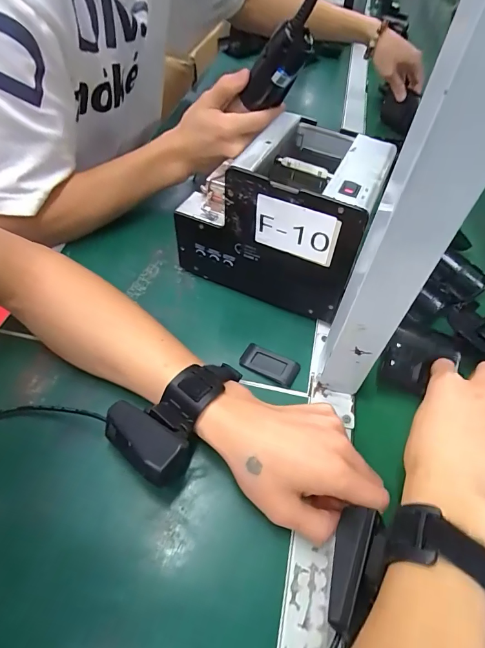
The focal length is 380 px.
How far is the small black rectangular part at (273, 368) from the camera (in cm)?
37.0
